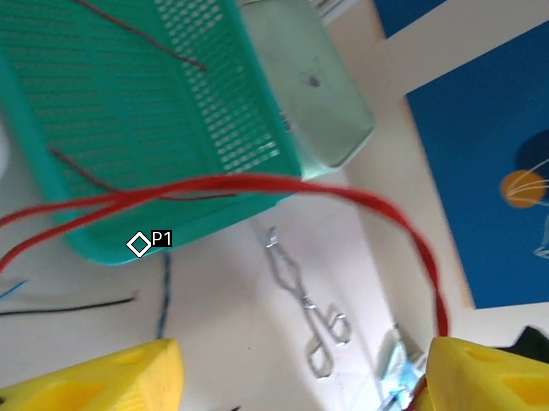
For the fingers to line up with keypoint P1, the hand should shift 12 centimetres left.
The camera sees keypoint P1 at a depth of 27 centimetres.
